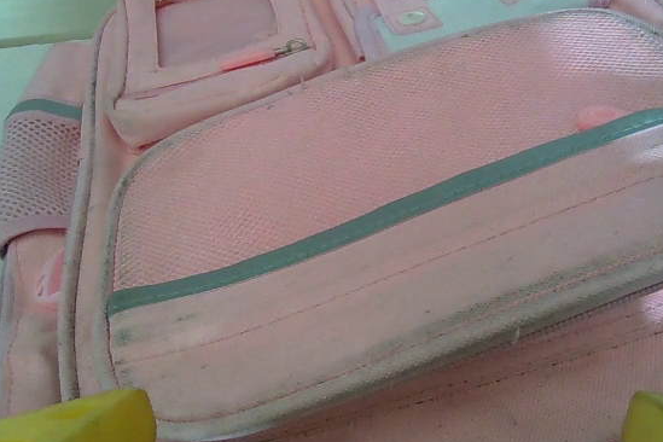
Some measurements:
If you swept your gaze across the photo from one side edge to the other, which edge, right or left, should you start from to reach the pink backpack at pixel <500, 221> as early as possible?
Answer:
right
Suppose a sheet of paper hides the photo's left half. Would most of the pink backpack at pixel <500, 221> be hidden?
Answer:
no
